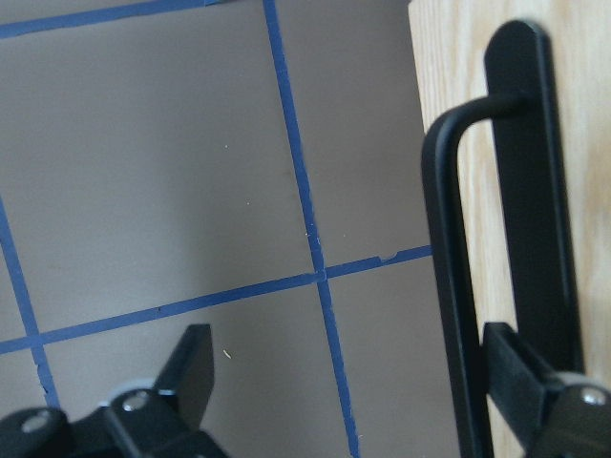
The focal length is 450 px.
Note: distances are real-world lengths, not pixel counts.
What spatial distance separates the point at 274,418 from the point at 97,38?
1.144 ft

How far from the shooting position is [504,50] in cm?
18.4

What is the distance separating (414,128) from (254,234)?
0.544ft

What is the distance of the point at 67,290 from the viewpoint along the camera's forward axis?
14.29 inches

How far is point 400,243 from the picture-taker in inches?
15.63

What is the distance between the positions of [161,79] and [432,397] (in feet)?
1.205

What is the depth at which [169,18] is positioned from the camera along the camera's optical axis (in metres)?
0.352

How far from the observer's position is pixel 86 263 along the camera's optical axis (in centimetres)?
36.3

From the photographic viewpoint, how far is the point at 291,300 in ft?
1.277

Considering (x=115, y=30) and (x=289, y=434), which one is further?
(x=289, y=434)

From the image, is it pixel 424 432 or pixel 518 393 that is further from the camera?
pixel 424 432

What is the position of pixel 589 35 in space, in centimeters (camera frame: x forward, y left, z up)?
(14.5, -9.0, 6.3)

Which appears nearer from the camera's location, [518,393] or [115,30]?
[518,393]

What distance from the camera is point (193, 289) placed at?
14.84 inches

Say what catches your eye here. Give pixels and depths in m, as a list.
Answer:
- handle [449, 239]: 0.136 m

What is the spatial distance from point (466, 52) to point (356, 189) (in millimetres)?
179

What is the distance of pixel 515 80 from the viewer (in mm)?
179

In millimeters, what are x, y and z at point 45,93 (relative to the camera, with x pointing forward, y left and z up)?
(345, 208, 105)
